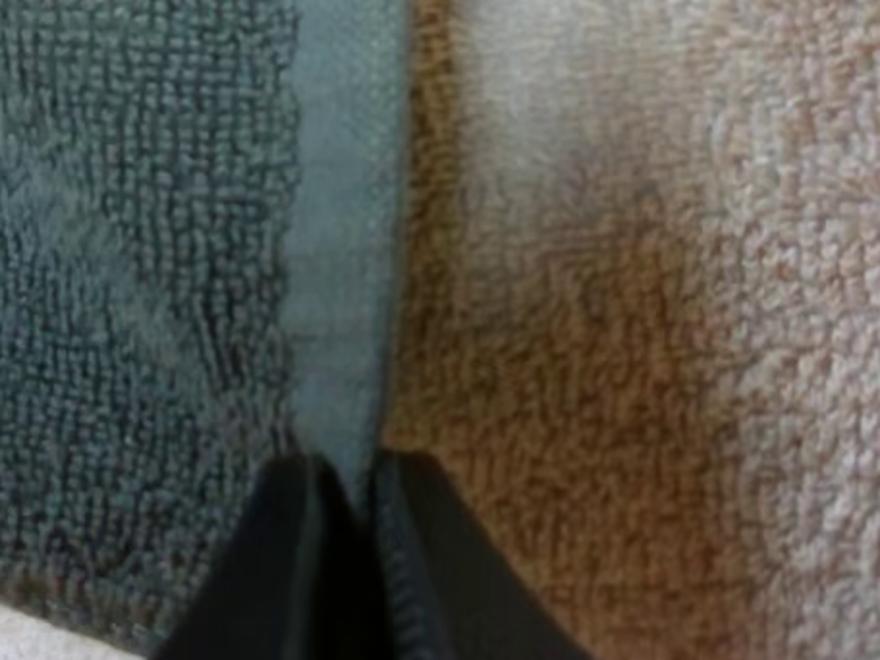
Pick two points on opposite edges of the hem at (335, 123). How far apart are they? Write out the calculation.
True span: about 1.2 cm
Opposite edges: (299, 122), (403, 125)
Apparent span = sqrt((403 - 299)^2 + (125 - 122)^2) = 104 px
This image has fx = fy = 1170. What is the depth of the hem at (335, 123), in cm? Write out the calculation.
Distance = focal length * true span / apparent span = 1170 * 1.2 / 104 = 13.5 cm
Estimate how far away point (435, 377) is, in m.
0.14
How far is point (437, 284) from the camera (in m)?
0.14
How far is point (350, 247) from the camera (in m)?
0.14
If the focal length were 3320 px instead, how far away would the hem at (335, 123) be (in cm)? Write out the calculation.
Distance = focal length * true span / apparent span = 3320 * 1.2 / 104 = 38.3 cm
